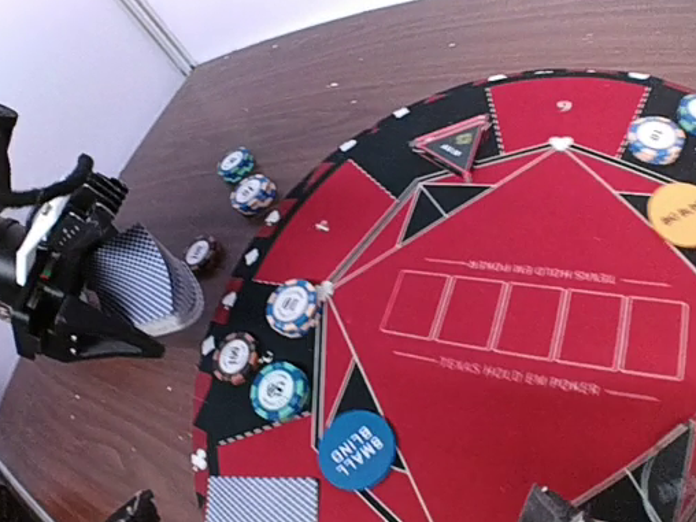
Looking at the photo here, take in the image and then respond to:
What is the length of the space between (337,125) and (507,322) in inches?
10.79

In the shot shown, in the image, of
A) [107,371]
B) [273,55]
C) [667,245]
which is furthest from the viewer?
[273,55]

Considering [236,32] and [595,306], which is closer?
[595,306]

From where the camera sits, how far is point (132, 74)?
709 millimetres

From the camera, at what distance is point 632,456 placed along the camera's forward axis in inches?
7.38

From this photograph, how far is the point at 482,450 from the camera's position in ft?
0.740

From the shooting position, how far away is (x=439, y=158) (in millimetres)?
346

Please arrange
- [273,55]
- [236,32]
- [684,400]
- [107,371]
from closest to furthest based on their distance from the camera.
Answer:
[684,400]
[107,371]
[273,55]
[236,32]

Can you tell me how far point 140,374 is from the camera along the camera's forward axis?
0.379m

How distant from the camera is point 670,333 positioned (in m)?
0.210

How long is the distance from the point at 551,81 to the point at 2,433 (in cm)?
71.2

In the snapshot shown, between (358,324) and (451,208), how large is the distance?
10.5 centimetres

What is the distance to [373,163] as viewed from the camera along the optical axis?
0.389 meters

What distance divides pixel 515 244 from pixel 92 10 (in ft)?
2.500

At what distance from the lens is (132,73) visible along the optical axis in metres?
0.707

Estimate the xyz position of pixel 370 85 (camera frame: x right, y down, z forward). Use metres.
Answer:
(0.024, -0.184, 0.466)

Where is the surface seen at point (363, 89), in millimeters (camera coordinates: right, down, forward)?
(17, -180, 467)

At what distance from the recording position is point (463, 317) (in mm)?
275

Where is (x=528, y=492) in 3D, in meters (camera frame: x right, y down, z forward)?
(0.091, 0.115, 0.202)

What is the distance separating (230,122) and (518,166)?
1.239 feet

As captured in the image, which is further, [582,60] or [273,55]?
[273,55]

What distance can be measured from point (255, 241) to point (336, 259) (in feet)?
0.297

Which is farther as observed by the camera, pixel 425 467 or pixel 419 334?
pixel 419 334
